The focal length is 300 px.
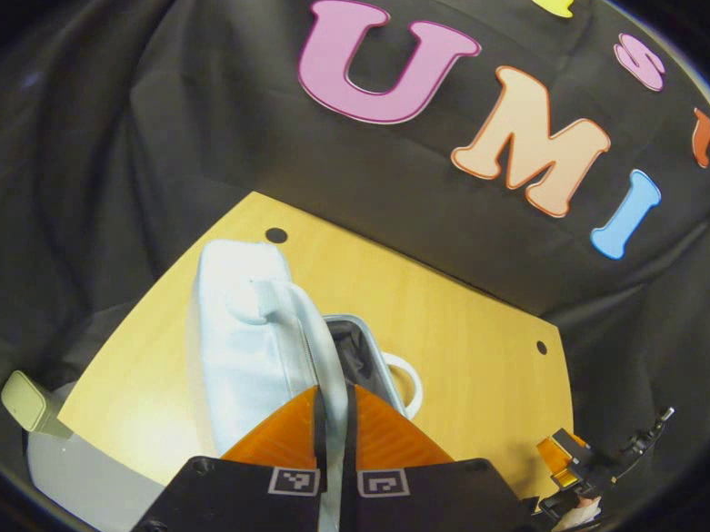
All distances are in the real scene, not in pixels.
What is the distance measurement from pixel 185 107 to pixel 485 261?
0.88 metres

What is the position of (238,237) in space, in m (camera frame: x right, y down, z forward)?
(-0.258, -0.074, 0.606)

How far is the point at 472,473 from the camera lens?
0.06 metres

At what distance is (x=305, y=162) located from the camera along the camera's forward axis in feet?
2.03

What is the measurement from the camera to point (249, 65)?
0.45m

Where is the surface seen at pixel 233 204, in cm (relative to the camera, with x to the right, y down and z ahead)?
(-36.5, -21.2, 80.4)

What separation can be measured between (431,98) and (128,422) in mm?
762

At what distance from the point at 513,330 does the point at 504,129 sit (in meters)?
0.58

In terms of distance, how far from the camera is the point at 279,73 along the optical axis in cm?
45.6

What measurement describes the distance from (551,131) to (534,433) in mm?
721

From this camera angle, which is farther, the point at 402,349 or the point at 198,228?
the point at 198,228

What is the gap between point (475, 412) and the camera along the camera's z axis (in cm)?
47.8

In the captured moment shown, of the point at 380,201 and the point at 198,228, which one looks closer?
the point at 380,201

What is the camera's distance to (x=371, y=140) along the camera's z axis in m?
0.53

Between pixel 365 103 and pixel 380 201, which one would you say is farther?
pixel 380 201

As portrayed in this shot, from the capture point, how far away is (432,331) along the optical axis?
60.1cm

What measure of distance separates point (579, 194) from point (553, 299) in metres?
0.38

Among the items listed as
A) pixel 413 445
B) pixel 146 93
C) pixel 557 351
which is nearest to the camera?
pixel 413 445

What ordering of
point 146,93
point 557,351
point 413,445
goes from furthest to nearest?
point 557,351 > point 146,93 > point 413,445

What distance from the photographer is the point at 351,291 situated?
60.8cm

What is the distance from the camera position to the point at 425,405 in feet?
1.51

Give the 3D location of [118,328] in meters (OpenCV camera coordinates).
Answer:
(-0.386, 0.114, 0.350)

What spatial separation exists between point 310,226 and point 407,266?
27.5cm
